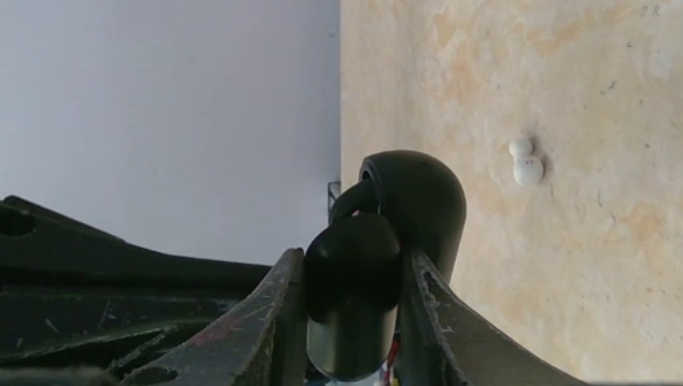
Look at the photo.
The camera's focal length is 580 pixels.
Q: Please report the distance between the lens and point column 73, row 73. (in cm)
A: 73.0 centimetres.
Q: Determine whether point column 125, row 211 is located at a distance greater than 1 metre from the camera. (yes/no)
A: No.
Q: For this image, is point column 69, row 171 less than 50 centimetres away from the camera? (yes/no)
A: No.
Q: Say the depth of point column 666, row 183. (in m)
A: 0.224 metres.
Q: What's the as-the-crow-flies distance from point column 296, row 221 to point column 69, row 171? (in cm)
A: 31.0 centimetres.
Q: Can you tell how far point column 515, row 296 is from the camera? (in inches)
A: 13.9 inches.
